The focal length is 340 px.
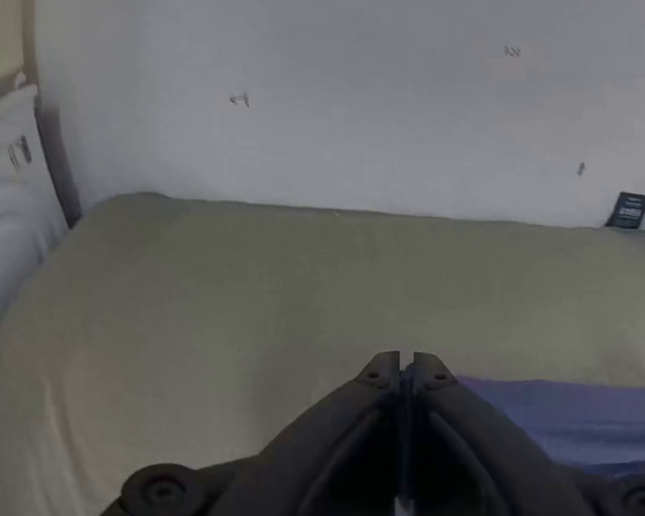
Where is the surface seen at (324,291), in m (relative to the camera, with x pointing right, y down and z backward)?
(0.004, 0.066, -0.677)

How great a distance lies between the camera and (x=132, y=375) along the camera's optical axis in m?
0.507

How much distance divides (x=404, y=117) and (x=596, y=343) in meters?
0.678

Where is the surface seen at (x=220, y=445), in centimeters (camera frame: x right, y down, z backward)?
(-15.5, 26.1, -43.5)

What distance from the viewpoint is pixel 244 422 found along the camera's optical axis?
464 mm

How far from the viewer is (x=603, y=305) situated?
0.605 metres

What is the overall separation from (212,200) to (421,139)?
0.594 metres

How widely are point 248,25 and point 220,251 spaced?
0.511 meters

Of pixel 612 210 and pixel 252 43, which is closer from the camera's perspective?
pixel 252 43

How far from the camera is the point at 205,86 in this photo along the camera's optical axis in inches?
29.62

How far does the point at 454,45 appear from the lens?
0.631m

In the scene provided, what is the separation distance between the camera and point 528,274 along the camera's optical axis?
70.6 centimetres

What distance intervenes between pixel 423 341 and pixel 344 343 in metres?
0.138

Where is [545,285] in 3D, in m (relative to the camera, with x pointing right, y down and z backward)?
(0.507, 0.077, -0.676)

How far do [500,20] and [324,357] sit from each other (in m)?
0.803

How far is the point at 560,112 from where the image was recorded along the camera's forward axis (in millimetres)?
690

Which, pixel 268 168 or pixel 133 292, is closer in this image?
pixel 133 292

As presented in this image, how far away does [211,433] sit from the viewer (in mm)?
448

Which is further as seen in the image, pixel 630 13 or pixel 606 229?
pixel 606 229

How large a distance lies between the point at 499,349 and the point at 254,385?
1.389ft

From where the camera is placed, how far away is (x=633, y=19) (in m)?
0.468
